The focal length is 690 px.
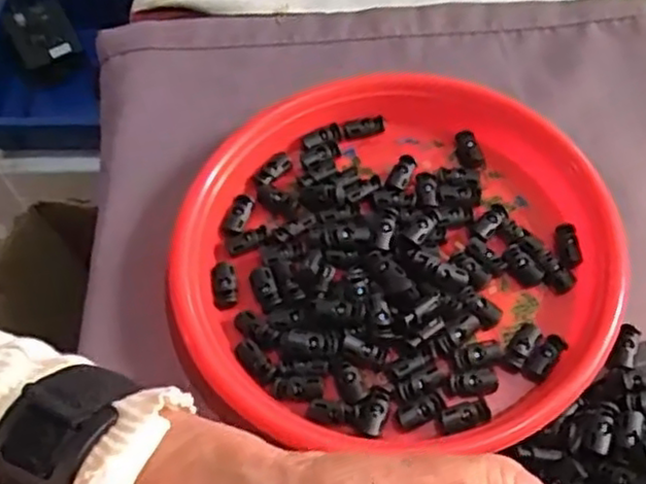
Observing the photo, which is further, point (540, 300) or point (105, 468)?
point (540, 300)

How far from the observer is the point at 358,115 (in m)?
0.48

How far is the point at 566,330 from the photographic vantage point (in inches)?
15.18

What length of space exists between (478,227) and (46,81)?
74.1cm

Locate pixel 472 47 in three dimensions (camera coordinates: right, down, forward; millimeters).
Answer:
(113, -146, 518)

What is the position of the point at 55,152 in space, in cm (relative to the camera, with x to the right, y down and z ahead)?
(-33.1, -11.0, 92.0)

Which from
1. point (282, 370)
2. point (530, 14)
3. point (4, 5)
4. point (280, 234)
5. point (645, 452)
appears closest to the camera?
point (645, 452)

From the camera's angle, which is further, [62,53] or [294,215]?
[62,53]

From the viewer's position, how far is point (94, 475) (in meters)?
0.23

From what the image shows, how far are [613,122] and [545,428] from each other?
0.766ft

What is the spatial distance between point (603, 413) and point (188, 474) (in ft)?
0.72

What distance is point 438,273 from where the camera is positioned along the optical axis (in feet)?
1.30

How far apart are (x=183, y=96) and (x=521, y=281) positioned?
0.894 ft

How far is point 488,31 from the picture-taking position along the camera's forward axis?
521mm

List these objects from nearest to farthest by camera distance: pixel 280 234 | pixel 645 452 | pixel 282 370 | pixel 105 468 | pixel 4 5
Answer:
pixel 105 468
pixel 645 452
pixel 282 370
pixel 280 234
pixel 4 5

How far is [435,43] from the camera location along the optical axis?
0.52m

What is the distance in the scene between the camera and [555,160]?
423 millimetres

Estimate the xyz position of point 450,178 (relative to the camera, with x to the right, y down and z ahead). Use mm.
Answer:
(83, -41, 443)

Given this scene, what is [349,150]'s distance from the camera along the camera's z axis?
1.541 feet

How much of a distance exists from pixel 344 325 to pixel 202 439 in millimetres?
172

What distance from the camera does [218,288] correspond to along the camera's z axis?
419 mm

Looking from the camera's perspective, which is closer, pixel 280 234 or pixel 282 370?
pixel 282 370

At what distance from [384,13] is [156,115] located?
0.19 m
